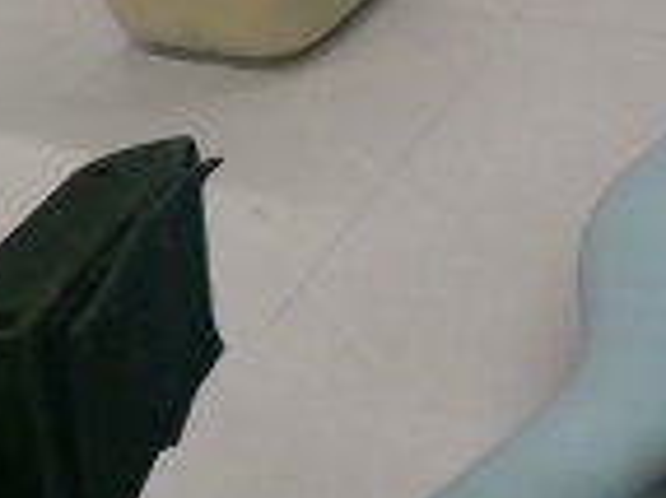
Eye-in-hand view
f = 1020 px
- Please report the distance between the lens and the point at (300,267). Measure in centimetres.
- ~23.7 centimetres
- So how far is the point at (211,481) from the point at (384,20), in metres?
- ~0.168 metres
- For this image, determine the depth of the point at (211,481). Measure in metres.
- ~0.197 metres
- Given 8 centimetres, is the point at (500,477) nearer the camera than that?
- no
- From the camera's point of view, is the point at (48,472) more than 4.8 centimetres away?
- yes
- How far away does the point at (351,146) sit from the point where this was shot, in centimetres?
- ~26.8 centimetres
